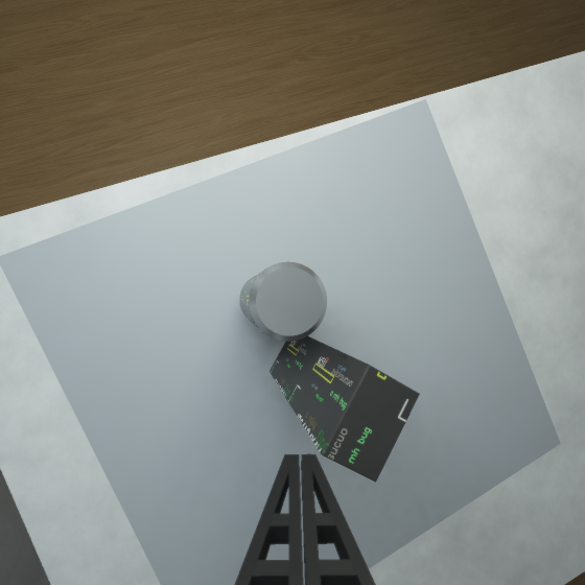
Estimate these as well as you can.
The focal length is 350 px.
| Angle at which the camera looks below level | 78 deg |
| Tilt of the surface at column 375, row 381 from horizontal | 0 deg |
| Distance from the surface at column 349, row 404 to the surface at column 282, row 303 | 8.0 centimetres |
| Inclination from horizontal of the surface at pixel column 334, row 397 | 90 deg |
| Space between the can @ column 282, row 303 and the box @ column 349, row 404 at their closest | 1.6 centimetres |
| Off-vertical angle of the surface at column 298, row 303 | 90 deg |
